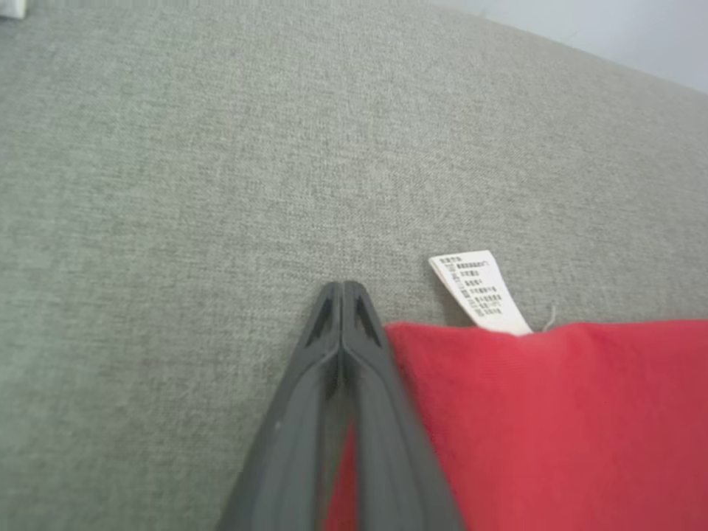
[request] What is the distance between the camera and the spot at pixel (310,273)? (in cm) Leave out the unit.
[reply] 9.5
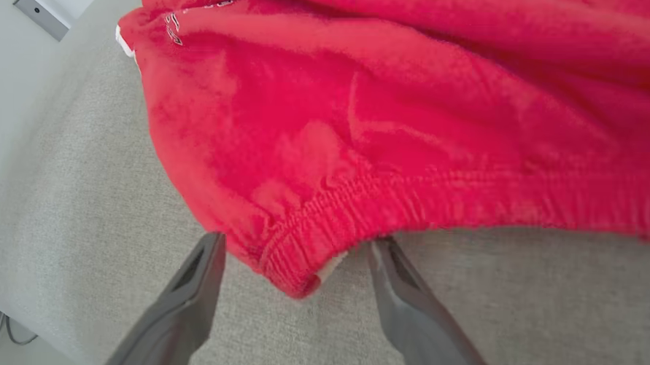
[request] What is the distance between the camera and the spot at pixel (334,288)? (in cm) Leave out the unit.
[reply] 13.2
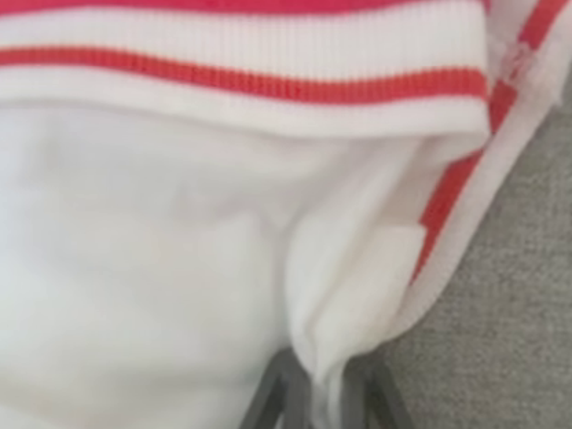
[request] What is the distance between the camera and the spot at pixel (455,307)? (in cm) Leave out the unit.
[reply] 9.0
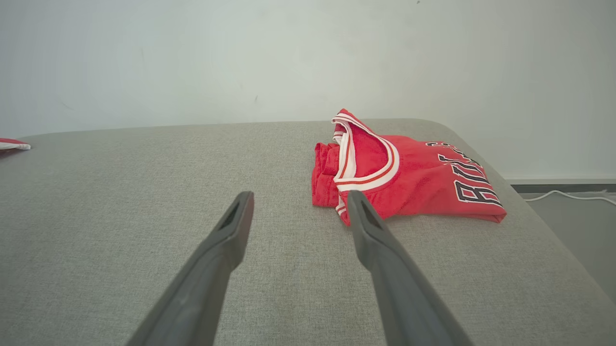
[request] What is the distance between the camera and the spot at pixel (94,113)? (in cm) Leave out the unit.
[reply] 64.8
